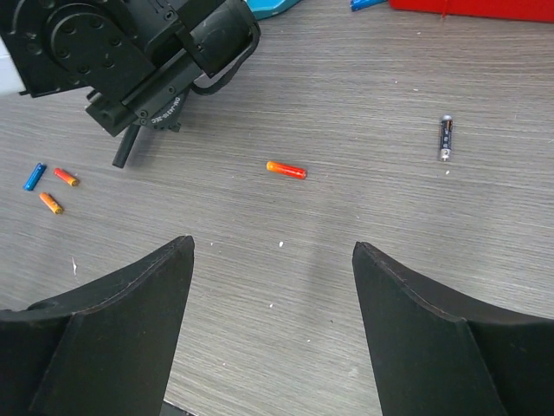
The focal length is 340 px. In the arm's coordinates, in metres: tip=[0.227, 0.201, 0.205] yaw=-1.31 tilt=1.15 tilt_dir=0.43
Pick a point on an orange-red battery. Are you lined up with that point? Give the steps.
Orange-red battery: at (273, 166)
Spot straight below the gripper: (344, 272)
Error right in the image ≈ -0.066 m
Error up in the image ≈ 0.110 m
Image right, in the arm's axes = (cos(yaw), sin(yaw)) = (cos(-1.31), sin(-1.31)) = (0.258, -0.966)
Image up, in the arm's axes = (-sin(yaw), cos(yaw)) = (0.966, 0.258)
Move = error right · image right + error up · image up = -0.066 · (0.258, -0.966) + 0.110 · (0.966, 0.258) = (0.089, 0.092) m
New position = tip + move = (0.227, 0.201) + (0.089, 0.092) = (0.316, 0.293) m
Distance to move = √(0.089² + 0.092²) = 0.128 m
Lined up (within 0.02 m)? 0.128 ≥ 0.02, so no
